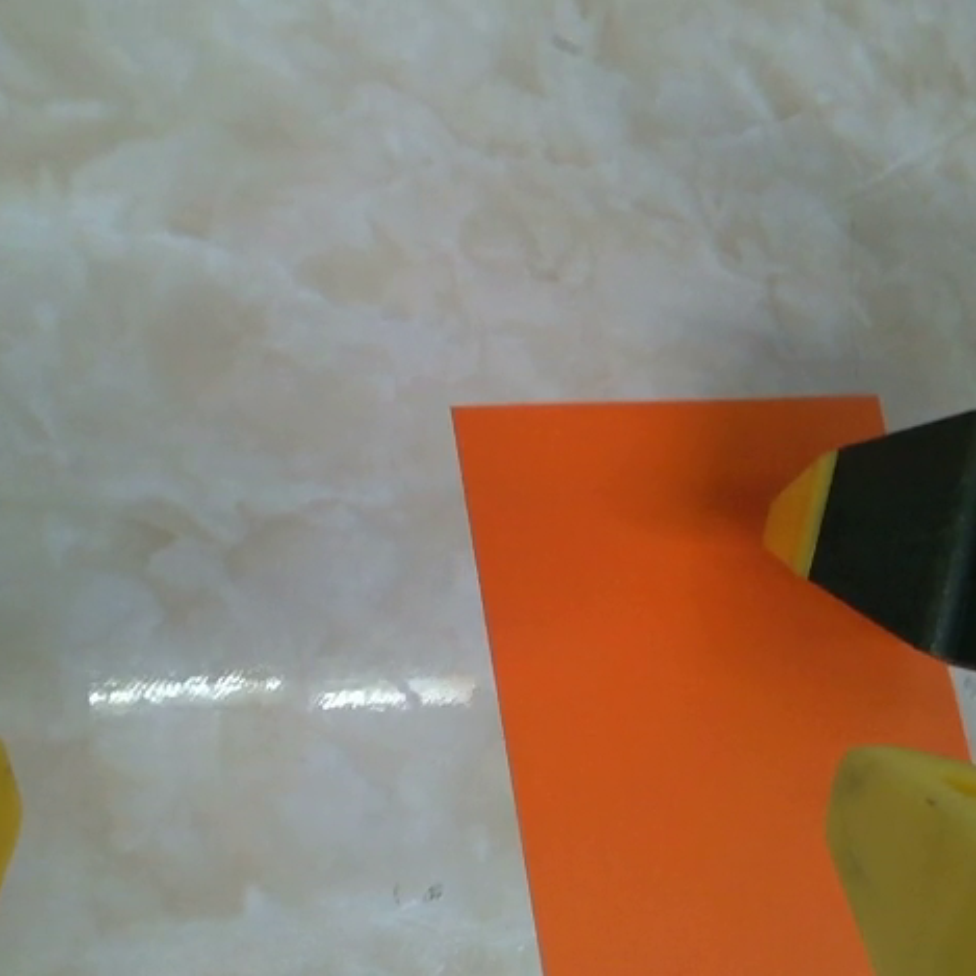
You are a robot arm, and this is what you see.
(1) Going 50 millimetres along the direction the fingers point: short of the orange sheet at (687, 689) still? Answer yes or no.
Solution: Yes
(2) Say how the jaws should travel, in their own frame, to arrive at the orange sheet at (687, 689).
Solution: Right: 79 millimetres; down: 90 millimetres; forward: 124 millimetres
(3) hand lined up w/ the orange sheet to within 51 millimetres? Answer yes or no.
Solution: No
